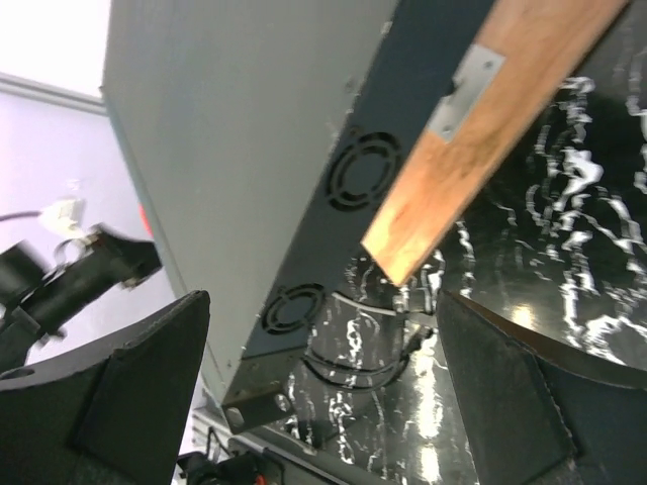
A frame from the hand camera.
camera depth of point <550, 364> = 0.079 metres.
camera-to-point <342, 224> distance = 0.175 metres.
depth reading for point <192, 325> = 0.129 metres.
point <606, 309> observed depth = 0.335 metres.
